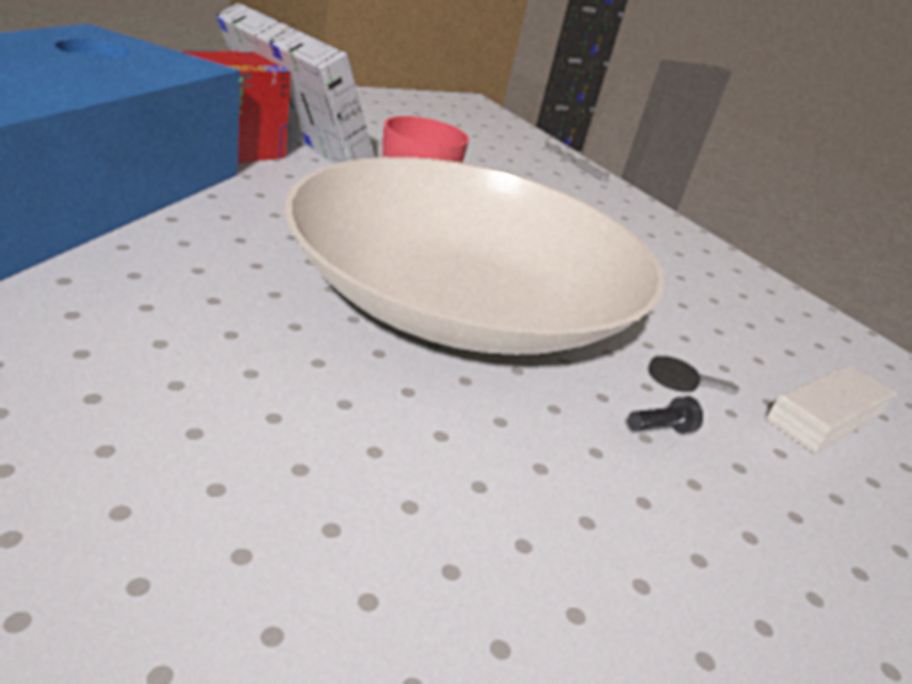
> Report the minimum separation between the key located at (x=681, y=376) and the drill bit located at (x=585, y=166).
25 cm
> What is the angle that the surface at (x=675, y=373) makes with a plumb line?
89°
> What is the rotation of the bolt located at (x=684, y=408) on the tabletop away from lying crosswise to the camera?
22°
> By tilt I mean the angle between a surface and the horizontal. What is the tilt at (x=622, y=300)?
45°
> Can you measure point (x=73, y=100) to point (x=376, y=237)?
15 cm
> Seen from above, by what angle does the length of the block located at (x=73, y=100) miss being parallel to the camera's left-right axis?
71°
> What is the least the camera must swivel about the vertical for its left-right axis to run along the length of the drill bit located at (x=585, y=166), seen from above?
57°
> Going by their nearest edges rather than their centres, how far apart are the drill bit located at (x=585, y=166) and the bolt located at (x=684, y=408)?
29 cm
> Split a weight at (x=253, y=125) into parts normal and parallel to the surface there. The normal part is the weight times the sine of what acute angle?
0°
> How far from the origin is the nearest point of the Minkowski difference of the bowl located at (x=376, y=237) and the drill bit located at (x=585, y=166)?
16 cm
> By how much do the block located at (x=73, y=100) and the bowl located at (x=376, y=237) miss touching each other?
7 cm
